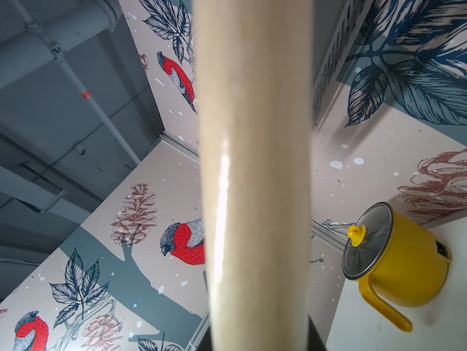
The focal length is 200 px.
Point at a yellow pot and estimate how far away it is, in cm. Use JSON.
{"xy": [395, 259], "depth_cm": 36.4}
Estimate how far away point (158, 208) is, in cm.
82.4
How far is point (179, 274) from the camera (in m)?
0.732
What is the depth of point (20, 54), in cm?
121.5
